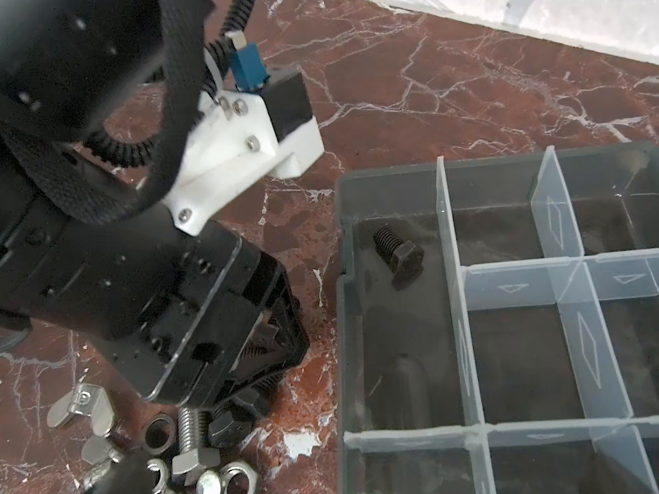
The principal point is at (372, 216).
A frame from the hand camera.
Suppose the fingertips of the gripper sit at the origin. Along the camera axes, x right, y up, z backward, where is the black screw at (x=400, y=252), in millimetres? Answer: (26, 35, -179)
